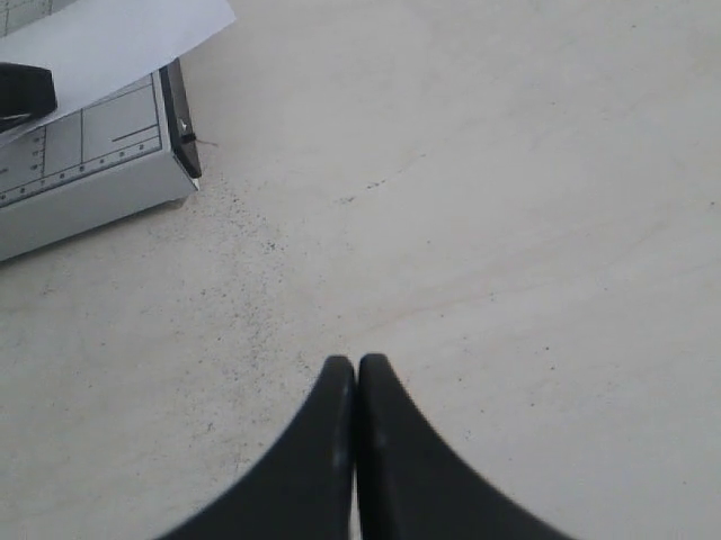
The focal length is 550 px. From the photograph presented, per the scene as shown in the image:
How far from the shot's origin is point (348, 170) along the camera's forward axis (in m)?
0.281

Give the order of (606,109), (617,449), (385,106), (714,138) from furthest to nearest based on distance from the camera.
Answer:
(385,106), (606,109), (714,138), (617,449)

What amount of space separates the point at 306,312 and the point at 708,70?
221 mm

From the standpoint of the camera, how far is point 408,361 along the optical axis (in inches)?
8.69

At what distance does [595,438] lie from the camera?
0.631 feet

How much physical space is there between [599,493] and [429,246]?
0.370 feet

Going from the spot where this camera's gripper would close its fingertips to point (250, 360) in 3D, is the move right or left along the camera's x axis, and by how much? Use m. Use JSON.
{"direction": "left", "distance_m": 0.045}

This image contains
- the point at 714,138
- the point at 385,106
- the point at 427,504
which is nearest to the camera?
the point at 427,504

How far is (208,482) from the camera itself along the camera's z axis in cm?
21.2

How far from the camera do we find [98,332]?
0.259 metres

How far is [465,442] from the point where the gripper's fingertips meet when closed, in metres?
0.097

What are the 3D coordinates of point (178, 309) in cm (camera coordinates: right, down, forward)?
(-8.3, 2.9, 25.7)

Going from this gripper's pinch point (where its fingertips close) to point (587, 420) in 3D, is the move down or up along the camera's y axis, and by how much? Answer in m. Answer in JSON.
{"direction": "down", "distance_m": 0.029}

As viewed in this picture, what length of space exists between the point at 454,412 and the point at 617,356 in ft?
0.207

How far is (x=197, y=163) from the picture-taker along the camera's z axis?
294mm

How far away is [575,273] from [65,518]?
0.727 feet

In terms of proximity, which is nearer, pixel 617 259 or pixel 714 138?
pixel 617 259

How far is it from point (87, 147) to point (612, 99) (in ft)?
0.837

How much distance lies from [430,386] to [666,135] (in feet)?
0.514

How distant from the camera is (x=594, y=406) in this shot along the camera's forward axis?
0.198m

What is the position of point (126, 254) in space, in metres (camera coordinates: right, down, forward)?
(-0.117, 0.004, 0.281)

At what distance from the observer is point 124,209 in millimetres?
282

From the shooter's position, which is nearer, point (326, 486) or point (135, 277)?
point (326, 486)

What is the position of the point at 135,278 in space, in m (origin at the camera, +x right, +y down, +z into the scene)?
(-0.109, 0.016, 0.272)

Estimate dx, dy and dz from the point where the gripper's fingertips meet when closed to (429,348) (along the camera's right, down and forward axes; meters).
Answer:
(0.029, 0.009, 0.102)

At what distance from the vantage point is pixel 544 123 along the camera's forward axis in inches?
10.65

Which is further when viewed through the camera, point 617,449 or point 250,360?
point 250,360
